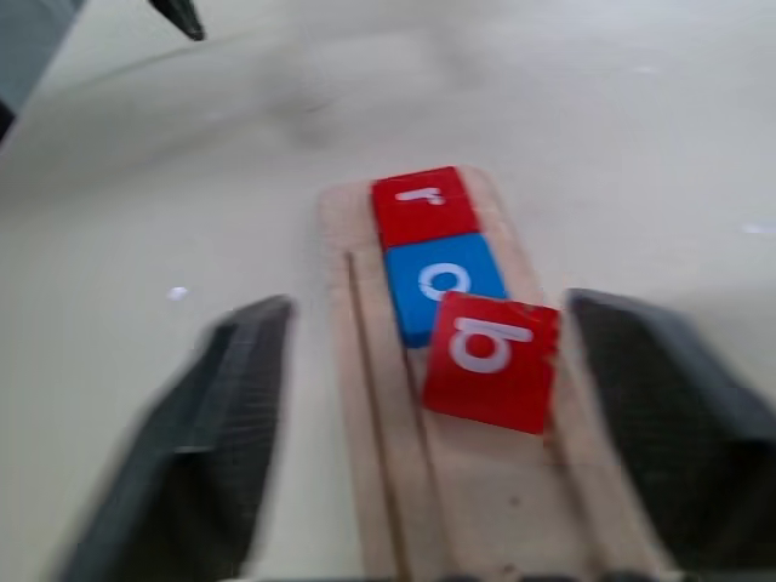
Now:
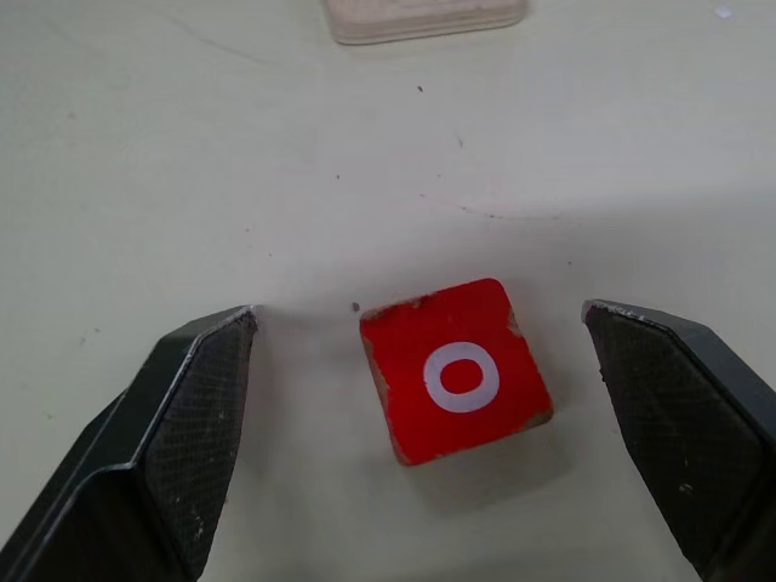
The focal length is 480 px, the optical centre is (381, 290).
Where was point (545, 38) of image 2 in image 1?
out of view
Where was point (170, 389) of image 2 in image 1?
on the gripper
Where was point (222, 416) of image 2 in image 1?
on the gripper
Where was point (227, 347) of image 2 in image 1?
on the gripper
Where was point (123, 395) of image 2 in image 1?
on the gripper
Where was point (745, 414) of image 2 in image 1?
on the gripper
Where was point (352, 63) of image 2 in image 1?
out of view
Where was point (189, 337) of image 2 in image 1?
on the gripper
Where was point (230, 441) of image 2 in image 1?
on the gripper
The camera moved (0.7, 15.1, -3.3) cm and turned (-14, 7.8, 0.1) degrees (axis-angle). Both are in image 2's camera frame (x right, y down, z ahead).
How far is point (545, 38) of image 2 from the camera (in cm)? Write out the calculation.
Same point in image 1: out of view, so can't triangulate
Estimated depth ~ 13.8 cm
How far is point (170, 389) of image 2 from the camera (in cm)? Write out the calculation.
Same point in image 1: it moves with the camera, so can't triangulate
Estimated depth ~ 6.6 cm
